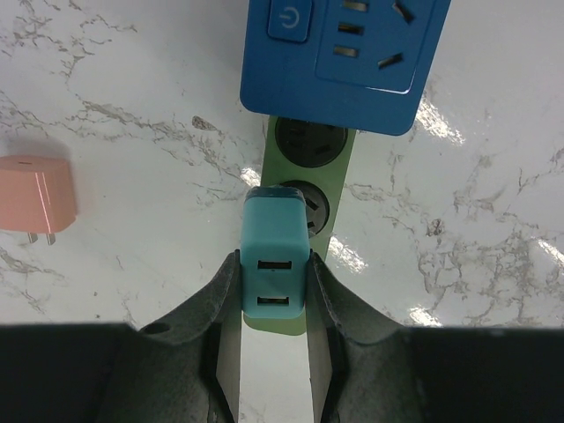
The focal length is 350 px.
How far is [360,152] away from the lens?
0.21m

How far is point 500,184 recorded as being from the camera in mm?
211

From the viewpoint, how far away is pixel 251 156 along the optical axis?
0.21 metres

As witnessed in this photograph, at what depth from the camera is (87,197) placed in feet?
0.77

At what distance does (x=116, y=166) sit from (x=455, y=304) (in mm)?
255

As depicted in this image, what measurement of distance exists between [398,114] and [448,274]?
0.17m

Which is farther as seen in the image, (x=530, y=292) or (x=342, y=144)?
(x=530, y=292)

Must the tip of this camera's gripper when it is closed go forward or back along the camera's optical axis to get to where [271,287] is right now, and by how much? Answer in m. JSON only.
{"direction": "back", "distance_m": 0.018}

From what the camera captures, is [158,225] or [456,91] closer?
[456,91]

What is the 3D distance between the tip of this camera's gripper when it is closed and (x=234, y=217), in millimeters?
90

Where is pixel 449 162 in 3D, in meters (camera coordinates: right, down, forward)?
(0.103, -0.030, 0.208)

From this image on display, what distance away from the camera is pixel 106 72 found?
0.655 ft

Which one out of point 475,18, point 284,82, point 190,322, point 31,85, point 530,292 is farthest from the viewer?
point 530,292

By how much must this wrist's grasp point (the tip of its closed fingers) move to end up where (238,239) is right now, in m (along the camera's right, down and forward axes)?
(-0.027, -0.002, 0.091)

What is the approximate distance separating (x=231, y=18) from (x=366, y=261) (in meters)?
0.17

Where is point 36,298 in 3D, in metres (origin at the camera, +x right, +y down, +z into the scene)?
(-0.197, 0.069, 0.275)

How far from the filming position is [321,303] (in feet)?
0.30

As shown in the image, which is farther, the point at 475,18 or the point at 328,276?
the point at 475,18

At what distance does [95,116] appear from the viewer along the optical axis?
211 mm

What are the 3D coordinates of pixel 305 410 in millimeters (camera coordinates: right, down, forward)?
(23, 178, 308)

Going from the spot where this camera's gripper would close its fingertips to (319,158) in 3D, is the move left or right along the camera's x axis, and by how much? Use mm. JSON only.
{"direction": "right", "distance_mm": 22}

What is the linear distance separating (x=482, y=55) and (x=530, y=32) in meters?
0.02

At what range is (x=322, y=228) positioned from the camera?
0.656 feet

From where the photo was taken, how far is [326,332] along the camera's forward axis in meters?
0.07

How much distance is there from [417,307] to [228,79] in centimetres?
20.5

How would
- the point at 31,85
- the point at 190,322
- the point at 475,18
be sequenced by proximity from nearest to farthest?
1. the point at 190,322
2. the point at 475,18
3. the point at 31,85

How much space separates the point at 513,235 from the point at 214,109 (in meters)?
0.21
